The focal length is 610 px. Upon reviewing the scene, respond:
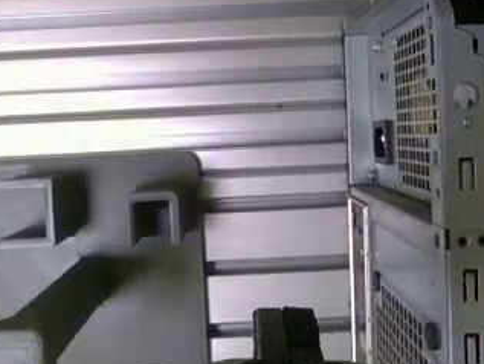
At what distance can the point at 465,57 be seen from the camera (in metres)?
0.201

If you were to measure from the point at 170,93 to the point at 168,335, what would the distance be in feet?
0.488

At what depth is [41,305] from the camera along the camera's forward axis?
0.272 metres

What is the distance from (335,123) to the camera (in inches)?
14.67

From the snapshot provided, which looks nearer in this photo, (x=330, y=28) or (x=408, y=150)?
(x=408, y=150)

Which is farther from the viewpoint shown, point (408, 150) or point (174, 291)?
point (174, 291)

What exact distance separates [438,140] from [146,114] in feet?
0.692

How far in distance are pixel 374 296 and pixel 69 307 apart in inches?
6.07

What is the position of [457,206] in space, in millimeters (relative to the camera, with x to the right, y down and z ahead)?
(73, 8, 206)

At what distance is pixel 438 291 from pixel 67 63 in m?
0.259

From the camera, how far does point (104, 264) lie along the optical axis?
0.373 m

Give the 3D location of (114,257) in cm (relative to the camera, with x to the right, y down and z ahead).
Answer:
(-7.9, 4.6, 37.3)

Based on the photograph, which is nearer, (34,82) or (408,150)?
(408,150)

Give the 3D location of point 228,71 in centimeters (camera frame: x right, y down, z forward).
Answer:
(-0.9, -6.8, 36.9)

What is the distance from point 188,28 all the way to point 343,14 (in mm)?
95

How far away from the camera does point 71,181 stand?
363mm

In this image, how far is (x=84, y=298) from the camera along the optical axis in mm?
333

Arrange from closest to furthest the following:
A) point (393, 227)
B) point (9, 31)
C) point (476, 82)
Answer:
point (476, 82)
point (393, 227)
point (9, 31)

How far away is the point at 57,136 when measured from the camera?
14.65 inches

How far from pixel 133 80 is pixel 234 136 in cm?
7.1

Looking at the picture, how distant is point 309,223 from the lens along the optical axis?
0.378 metres

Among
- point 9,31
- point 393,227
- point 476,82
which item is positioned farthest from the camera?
point 9,31

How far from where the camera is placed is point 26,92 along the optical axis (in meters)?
0.370
